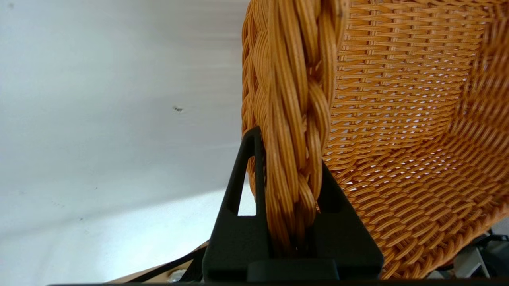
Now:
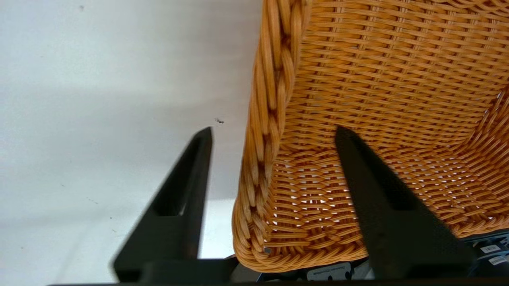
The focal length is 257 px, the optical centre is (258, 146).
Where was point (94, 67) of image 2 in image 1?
[37, 68]
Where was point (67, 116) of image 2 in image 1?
[16, 121]
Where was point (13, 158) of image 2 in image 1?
out of view
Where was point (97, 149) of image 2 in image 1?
[55, 152]
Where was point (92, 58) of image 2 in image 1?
[33, 58]
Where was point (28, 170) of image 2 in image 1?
out of view
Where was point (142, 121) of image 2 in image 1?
[99, 118]
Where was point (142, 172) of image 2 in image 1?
[106, 169]
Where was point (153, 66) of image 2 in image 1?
[100, 61]
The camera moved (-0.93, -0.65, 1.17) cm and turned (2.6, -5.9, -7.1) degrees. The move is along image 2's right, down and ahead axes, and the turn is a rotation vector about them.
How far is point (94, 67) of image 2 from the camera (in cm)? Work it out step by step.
In image 1: (37, 68)
Lens distortion: small
Corrected for the turn = (37, 68) rotated by (-2.6, 5.9, 7.1) degrees = (91, 63)
Parallax in y = 63 − 67 = -4 px, too small to triangulate
Estimated depth ≈ 14.8 cm
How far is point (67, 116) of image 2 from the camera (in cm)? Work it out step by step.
In image 1: (16, 121)
Lens distortion: small
Corrected for the turn = (16, 121) rotated by (-2.6, 5.9, 7.1) degrees = (66, 109)
Parallax in y = 109 − 116 = -7 px, too small to triangulate
Estimated depth ≈ 15.9 cm
